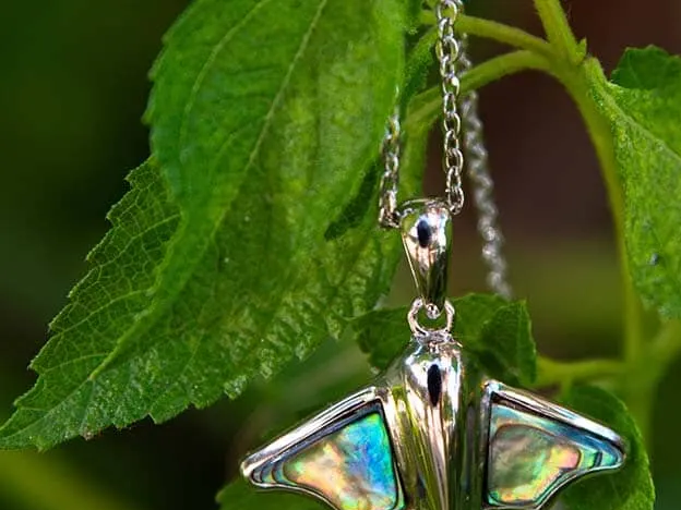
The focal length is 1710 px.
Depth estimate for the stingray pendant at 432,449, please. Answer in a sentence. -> Looking through the camera, the stingray pendant at 432,449 is about 11.8 centimeters away.
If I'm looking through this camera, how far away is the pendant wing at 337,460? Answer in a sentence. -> The range from the camera to the pendant wing at 337,460 is 12.0 centimeters.
